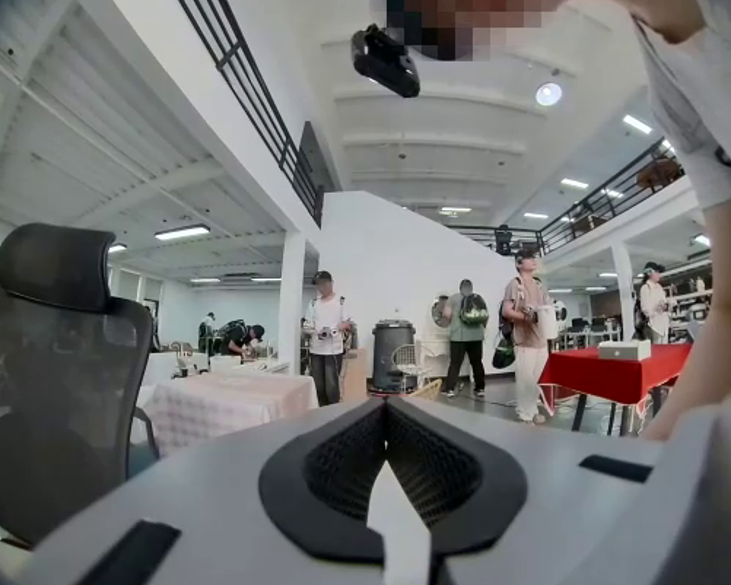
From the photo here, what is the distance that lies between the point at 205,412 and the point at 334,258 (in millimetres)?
3442

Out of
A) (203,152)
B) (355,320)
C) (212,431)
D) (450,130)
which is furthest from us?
(450,130)

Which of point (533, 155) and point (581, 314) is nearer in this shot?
point (533, 155)

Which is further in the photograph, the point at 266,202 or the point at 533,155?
the point at 533,155

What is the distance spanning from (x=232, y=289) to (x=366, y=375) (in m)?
4.472

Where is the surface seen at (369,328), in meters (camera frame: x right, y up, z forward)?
(0.069, -0.612, 3.639)

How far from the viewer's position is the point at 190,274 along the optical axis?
5.064m

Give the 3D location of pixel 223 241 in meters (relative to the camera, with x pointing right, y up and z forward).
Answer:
(-2.784, 1.001, 3.918)

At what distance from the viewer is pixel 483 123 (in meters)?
4.438

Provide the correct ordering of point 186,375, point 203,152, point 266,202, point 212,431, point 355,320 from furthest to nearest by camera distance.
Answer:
point 355,320
point 266,202
point 203,152
point 186,375
point 212,431

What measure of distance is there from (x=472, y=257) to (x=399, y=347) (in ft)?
7.636

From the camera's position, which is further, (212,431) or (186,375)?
(186,375)

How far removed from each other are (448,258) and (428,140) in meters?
3.669

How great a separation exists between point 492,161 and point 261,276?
289.31 inches

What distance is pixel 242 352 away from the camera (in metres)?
3.331

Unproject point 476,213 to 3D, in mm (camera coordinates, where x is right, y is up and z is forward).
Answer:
(4069, 2963, 7287)

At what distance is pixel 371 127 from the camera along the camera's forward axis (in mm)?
4961

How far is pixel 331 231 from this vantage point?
4152 millimetres

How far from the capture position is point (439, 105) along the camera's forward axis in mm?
4211

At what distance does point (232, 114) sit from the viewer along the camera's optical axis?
1.455m

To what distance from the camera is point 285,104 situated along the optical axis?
288.2 centimetres

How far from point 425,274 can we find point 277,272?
11.804 feet

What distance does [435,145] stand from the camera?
204.88 inches
